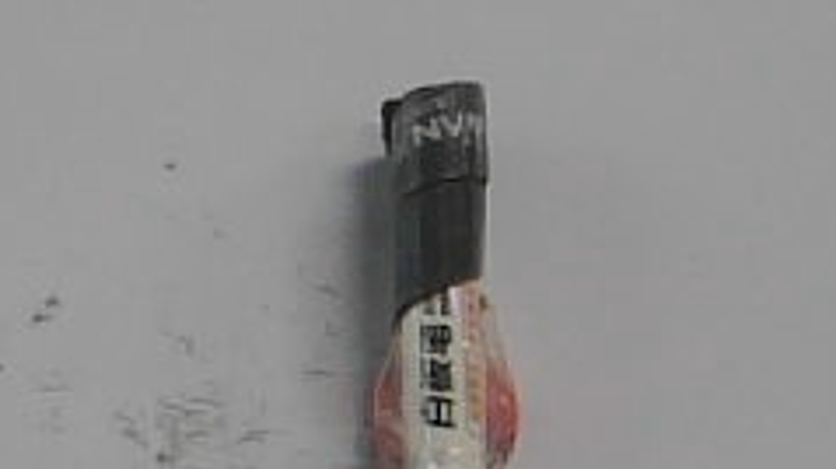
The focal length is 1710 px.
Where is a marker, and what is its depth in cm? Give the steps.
Location: (442, 390)
Edge pixels: (379, 435), (512, 435)
Apparent size = 512 - 379 = 133 px
Actual size ~ 2.6 cm
Depth = focal length * actual size / apparent size = 1710 * 2.6 / 133 = 33.4 cm
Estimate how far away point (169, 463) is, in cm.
34.8
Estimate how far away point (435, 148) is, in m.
0.334
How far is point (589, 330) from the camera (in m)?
0.352
